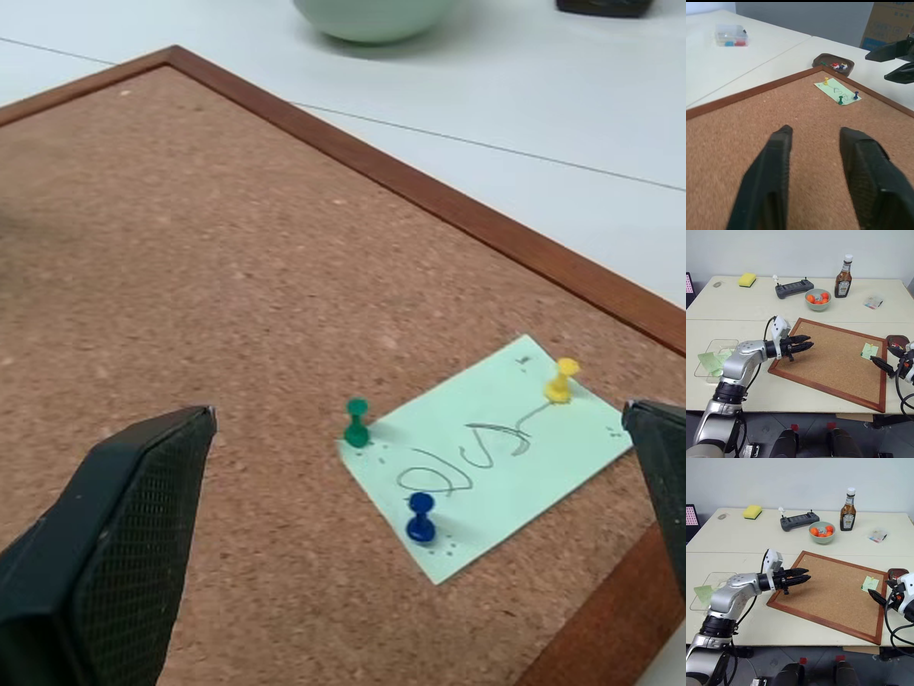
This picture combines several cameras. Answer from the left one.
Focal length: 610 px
(1) the depth at the green note at [491, 452]? Use centimeters.
Solution: 17.3
(2) How wide must the gripper open to fit around the green note at [491, 452]? Use centimeters.
Solution: 5.0
(3) Camera distance of the yellow pushpin at [562, 378]? Use centimeters.
Solution: 17.8
